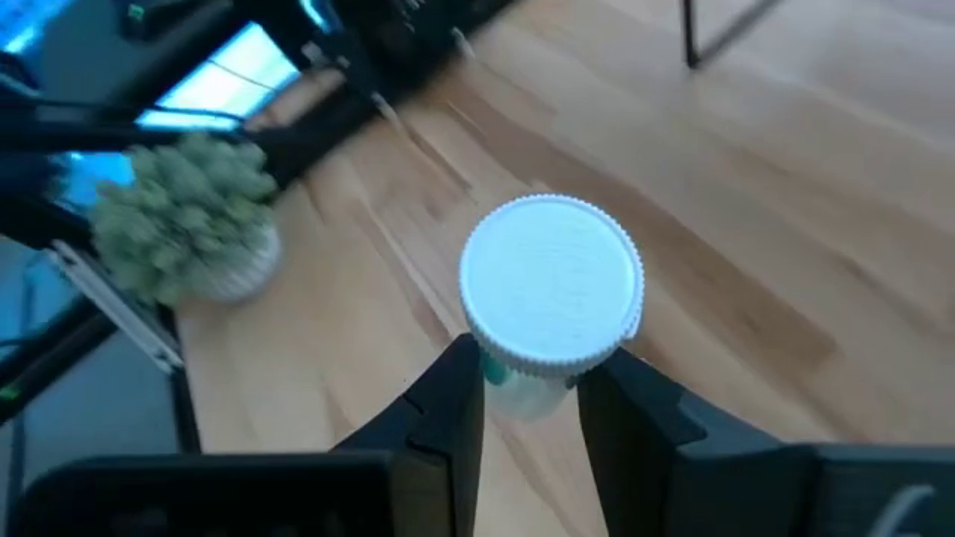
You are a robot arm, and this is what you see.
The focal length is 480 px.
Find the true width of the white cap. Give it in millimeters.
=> 26 millimeters.
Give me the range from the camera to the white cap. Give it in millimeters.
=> 70 millimeters.
